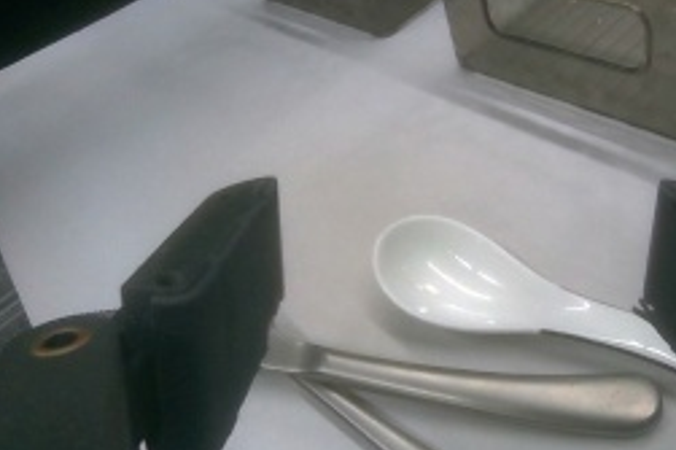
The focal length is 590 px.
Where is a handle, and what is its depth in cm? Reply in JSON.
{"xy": [607, 405], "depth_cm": 17.3}
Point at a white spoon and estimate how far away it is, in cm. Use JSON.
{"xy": [453, 278], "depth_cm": 21.1}
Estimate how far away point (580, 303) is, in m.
0.192
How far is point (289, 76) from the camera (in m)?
0.369
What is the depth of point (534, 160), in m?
0.263
